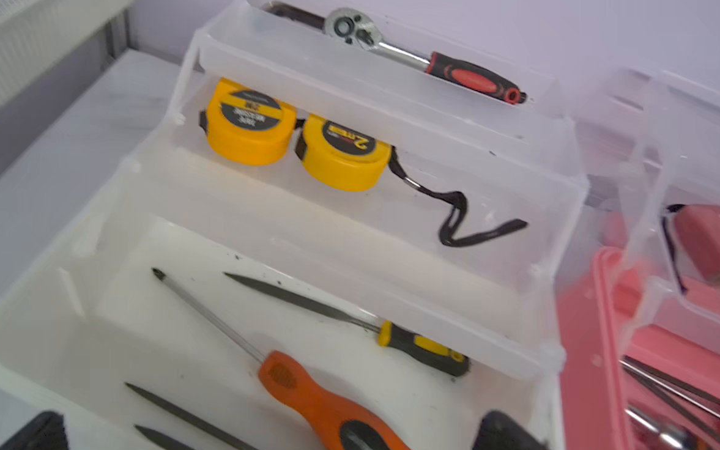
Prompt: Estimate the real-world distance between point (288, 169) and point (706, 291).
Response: About 11.8 inches.

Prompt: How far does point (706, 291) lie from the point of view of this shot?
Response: About 13.4 inches.

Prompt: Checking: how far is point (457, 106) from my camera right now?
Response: About 10.7 inches.

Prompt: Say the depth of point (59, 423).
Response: About 3.2 inches.

